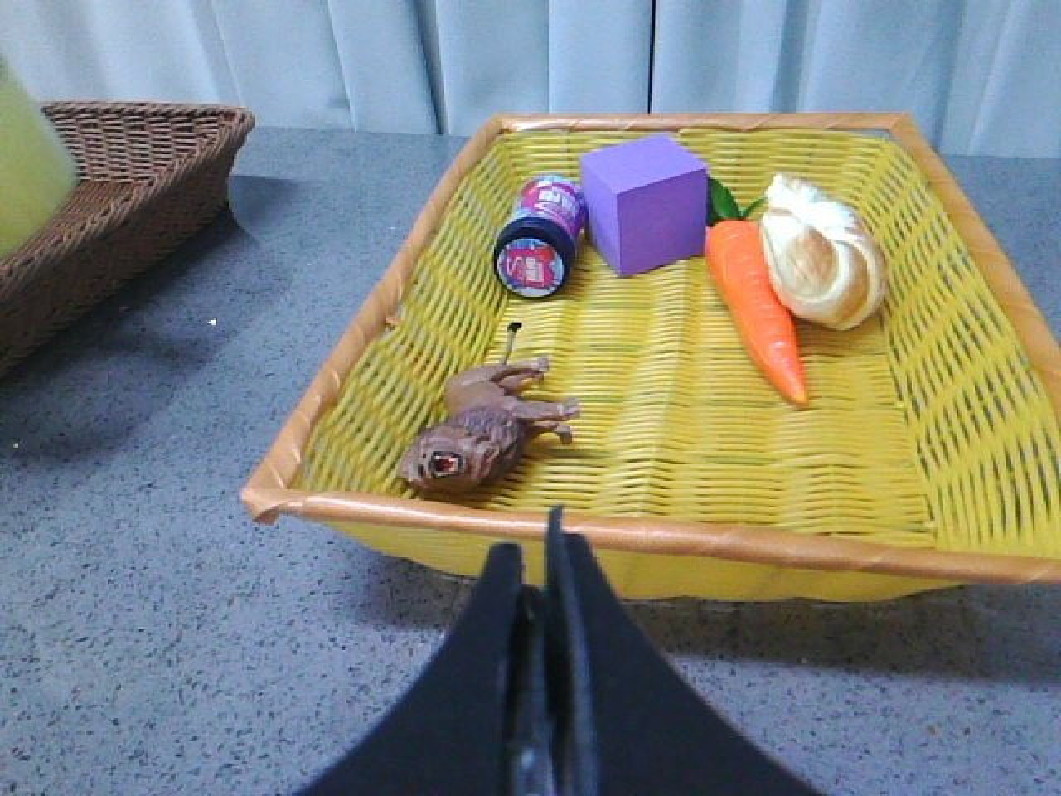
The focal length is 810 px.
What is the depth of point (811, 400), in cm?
40.3
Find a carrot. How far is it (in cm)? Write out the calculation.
Pixel: (755, 307)
Edge pixels: (735, 323), (785, 305)
Apparent size = √((785 - 735)² + (323 - 305)²) = 53 px
Actual size ≈ 2.7 cm
Depth = focal length · actual size / apparent size = 810 · 2.7 / 53 = 41.3 cm
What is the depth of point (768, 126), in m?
0.54
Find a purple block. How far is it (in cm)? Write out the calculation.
Pixel: (645, 201)
Edge pixels: (637, 140), (661, 265)
Apparent size = √((661 - 637)² + (265 - 140)²) = 127 px
Actual size ≈ 8.1 cm
Depth = focal length · actual size / apparent size = 810 · 8.1 / 127 = 51.7 cm
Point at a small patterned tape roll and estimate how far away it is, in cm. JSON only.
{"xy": [539, 236], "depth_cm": 46.9}
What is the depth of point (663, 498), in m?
0.35
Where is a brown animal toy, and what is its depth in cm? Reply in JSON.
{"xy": [481, 431], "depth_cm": 34.2}
